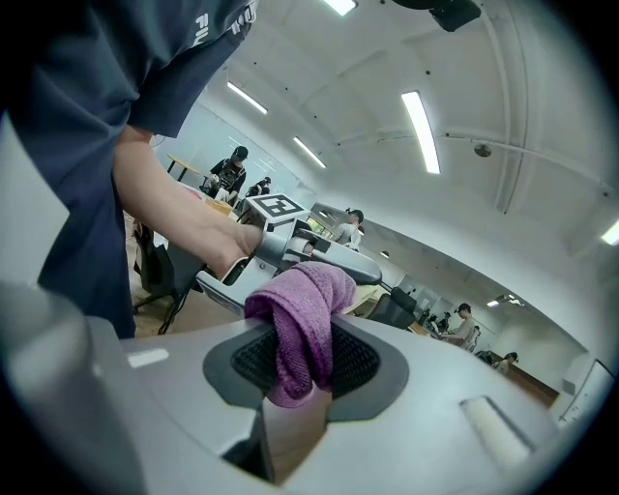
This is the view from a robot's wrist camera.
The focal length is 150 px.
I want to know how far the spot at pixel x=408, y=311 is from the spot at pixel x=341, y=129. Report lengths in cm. 401 cm
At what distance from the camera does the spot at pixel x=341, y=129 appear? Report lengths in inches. It's about 121 in away.
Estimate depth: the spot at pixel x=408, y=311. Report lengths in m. 1.46 m or so.
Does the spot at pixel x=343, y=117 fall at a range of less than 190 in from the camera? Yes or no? Yes.
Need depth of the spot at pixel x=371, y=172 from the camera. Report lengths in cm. 398 cm, roughly.
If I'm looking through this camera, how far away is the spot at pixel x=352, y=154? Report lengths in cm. 374 cm from the camera.
